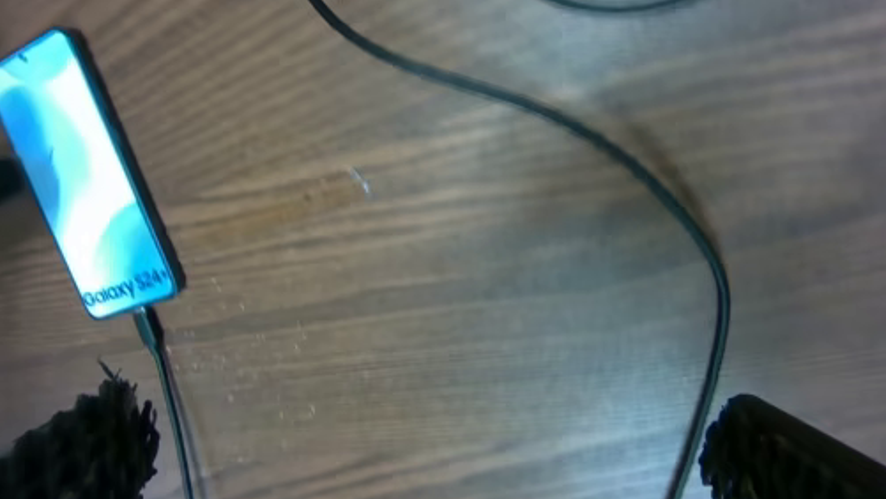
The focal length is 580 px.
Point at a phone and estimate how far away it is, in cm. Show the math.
Location: (46, 89)
Edge pixels: (26, 44), (142, 304)
Size in pixels = √((142 - 26)² + (304 - 44)²) = 285 px
Actual size ≈ 15.6 cm
Depth = focal length × actual size / size in pixels = 580 × 15.6 / 285 = 31.7 cm
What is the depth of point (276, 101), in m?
0.29
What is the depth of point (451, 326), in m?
0.28
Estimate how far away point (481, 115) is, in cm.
25.8
